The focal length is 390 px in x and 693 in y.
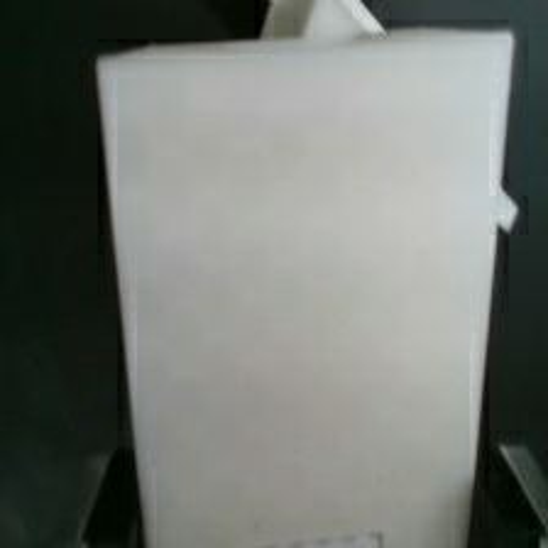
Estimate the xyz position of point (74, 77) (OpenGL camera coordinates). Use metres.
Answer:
(-0.107, 0.057, -0.203)

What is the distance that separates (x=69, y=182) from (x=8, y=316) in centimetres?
6.0

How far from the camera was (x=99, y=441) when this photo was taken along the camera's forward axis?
0.801ft

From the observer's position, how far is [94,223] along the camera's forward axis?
8.60 inches

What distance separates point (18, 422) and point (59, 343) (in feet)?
0.134

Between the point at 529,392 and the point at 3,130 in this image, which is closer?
the point at 3,130

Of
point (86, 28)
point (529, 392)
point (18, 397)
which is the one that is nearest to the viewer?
point (86, 28)

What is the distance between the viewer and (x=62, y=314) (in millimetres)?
227

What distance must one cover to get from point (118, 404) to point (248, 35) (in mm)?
148

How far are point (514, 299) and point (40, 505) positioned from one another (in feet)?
1.046

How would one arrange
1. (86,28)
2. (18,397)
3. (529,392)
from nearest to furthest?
(86,28) < (18,397) < (529,392)

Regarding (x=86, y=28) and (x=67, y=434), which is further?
(x=67, y=434)

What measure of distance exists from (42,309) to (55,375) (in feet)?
0.080

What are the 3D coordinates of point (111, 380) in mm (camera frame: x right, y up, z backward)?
(-102, -38, -237)

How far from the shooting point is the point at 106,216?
21.9cm

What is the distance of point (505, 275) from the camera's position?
253 millimetres

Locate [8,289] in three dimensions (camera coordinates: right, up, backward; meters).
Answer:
(-0.153, -0.006, -0.221)

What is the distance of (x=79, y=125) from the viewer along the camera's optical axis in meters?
0.208

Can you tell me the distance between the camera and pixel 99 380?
236 millimetres

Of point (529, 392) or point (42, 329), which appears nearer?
point (42, 329)

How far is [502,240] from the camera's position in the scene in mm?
249

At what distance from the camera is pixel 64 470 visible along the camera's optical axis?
24.6cm
